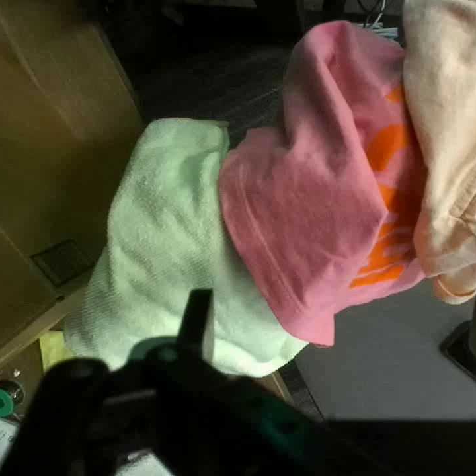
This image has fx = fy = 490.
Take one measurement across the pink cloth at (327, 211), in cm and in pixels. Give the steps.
Real span ~ 16.7 cm
Edges: (296, 46), (345, 307)
Span in the image = sqrt((345 - 296)**2 + (307 - 46)**2) = 266 px
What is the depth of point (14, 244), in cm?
42.4
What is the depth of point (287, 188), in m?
0.265
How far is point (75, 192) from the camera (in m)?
0.564
